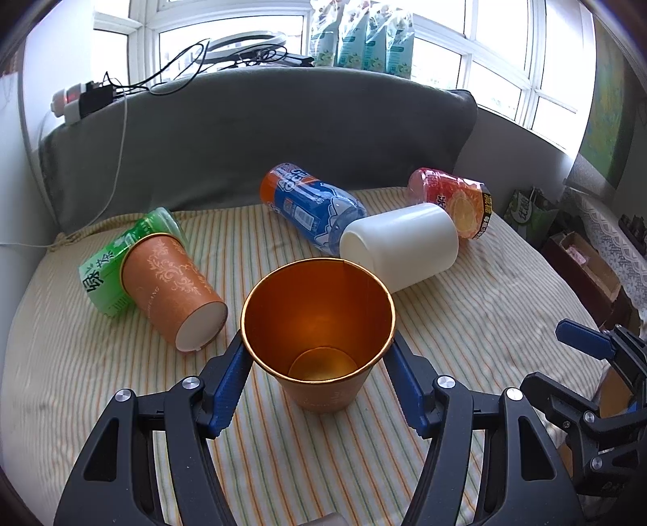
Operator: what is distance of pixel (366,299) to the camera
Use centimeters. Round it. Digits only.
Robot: 13
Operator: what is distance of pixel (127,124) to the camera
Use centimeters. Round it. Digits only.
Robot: 24
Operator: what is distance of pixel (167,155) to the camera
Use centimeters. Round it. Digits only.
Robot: 29
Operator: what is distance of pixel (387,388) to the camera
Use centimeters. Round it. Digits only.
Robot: 16
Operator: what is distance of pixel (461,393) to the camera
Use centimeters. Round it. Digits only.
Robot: 7
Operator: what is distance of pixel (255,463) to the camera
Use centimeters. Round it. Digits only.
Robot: 12
